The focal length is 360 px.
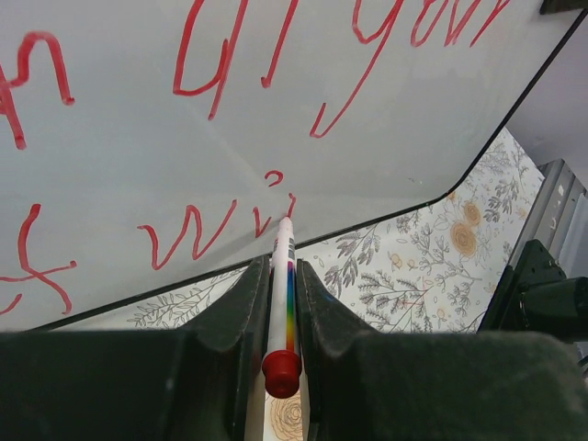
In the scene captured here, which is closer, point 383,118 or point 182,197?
point 182,197

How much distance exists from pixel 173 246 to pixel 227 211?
0.109 ft

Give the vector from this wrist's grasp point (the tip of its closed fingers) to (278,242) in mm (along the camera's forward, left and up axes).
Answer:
(22, 2, 9)

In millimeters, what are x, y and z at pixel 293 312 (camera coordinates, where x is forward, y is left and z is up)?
(107, -2, -26)

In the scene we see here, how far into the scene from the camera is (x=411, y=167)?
24.0cm

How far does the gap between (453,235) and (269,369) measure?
0.351 meters

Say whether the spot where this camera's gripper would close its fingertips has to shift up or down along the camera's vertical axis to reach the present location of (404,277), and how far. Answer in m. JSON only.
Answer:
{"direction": "down", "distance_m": 0.032}

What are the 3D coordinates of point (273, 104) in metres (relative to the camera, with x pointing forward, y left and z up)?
(0.145, 0.005, 0.048)

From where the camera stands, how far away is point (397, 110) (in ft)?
0.612

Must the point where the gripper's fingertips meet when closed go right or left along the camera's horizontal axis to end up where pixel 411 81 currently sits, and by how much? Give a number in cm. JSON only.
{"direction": "right", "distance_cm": 6.2}

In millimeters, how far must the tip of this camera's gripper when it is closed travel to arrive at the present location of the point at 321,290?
45

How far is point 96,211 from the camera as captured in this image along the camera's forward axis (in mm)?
144

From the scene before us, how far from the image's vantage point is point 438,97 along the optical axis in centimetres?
19.6

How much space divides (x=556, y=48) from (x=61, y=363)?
0.933 feet

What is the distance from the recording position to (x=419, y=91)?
18.3 centimetres

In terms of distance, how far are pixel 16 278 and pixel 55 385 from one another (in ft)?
0.497

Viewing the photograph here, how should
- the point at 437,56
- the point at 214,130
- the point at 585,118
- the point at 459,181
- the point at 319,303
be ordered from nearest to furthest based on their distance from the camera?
the point at 319,303, the point at 214,130, the point at 437,56, the point at 459,181, the point at 585,118

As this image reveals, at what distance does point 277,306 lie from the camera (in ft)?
0.357

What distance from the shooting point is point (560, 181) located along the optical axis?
0.545 metres

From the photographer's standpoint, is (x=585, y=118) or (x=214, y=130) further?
(x=585, y=118)

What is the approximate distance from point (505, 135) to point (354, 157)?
42.3cm

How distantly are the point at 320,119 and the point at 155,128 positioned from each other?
2.89 inches

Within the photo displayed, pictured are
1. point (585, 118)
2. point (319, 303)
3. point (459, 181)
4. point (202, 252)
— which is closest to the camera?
point (319, 303)

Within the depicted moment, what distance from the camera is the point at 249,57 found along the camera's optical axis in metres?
0.125

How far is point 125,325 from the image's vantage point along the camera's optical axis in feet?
0.713

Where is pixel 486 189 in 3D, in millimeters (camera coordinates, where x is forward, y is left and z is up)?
(441, -246, 42)

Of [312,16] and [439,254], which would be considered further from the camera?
[439,254]
